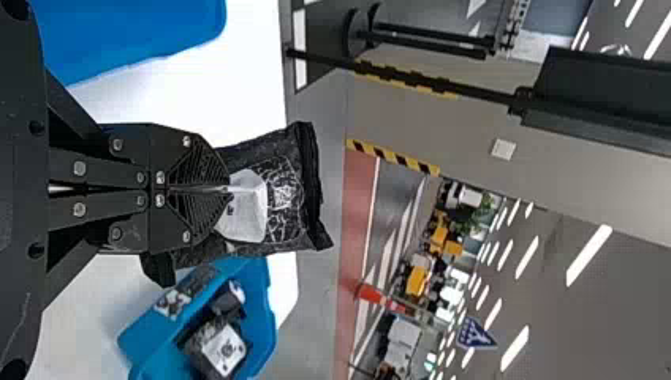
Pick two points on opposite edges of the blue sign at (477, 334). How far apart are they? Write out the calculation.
Actual size: about 38.4 cm
Edge pixels: (477, 320), (477, 349)
Size in pixels = 349 - 320 = 29 px
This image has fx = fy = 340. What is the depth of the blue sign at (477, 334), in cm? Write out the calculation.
Distance = focal length * actual size / size in pixels = 340 * 38.4 / 29 = 450.2 cm
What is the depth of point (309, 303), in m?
3.465
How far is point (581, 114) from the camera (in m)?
1.293
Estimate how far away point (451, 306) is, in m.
8.507
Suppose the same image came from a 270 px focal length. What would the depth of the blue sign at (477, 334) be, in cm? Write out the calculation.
Distance = focal length * actual size / size in pixels = 270 * 38.4 / 29 = 357.5 cm
